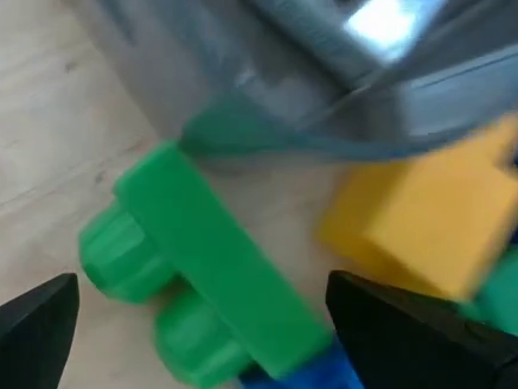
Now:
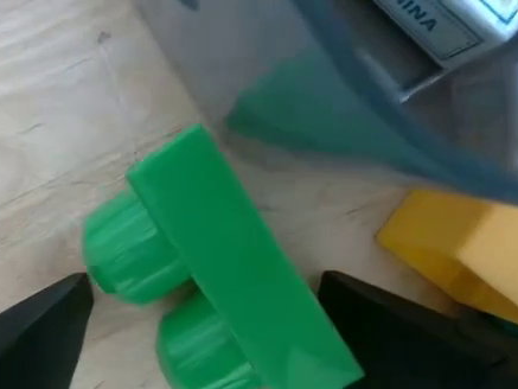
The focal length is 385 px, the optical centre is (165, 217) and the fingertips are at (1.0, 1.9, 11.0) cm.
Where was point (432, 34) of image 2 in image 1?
[340, 64]
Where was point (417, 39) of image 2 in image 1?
[331, 68]
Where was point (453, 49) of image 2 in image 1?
[358, 74]
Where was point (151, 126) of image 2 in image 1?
[115, 141]
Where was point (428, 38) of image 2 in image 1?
[341, 68]
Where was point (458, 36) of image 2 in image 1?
[358, 66]
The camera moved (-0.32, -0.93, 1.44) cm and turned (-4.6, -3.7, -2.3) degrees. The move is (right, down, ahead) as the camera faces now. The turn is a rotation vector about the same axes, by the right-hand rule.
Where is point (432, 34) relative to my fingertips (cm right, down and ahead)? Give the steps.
Same point in image 1: (340, 64)
Lens distortion: small
Without the rotation = (340, 64) rotated by (4.6, 3.7, 2.3) degrees = (385, 29)
Disparity in x = 385 - 432 = -47 px
Pixels from centre = 385 - 165 = 220 px
Depth = (focal length × move right - pixels from centre × move ahead) / disparity = (385 × (-0.32) - 220 × 1.44) / (-47) = (-123.2 - 316.8) / (-47) = -440 / (-47) = 9.4 cm
Right of the camera = (x - centre x) × depth / focal length = (432 - 165) × 9.4 / 385 = 6.5 cm
Down from the camera = (y - centre y) × depth / focal length = (34 - 217) × 9.4 / 385 = -4.5 cm
From the fingertips = (right, down, depth) - fingertips = (6.5, -4.5, 9.4) - (1.0, 1.9, 11.0) = (5.5, -6.4, -1.6) cm
Between the fingers? no
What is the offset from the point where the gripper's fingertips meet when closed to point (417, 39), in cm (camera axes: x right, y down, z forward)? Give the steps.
Same point in image 1: (331, 68)
Lens distortion: small
Without the rotation = (331, 68) rotated by (4.6, 3.7, 2.3) degrees = (375, 34)
Disparity in x = 375 - 417 = -42 px
Pixels from centre = 375 - 165 = 210 px
Depth = (focal length × move right - pixels from centre × move ahead) / disparity = (385 × (-0.32) - 210 × 1.44) / (-42) = (-123.2 - 302.4) / (-42) = -425.6 / (-42) = 10.1 cm
Right of the camera = (x - centre x) × depth / focal length = (417 - 165) × 10.1 / 385 = 6.6 cm
Down from the camera = (y - centre y) × depth / focal length = (39 - 217) × 10.1 / 385 = -4.7 cm
From the fingertips = (right, down, depth) - fingertips = (6.6, -4.7, 10.1) - (1.0, 1.9, 11.0) = (5.6, -6.6, -0.9) cm
Between the fingers? no
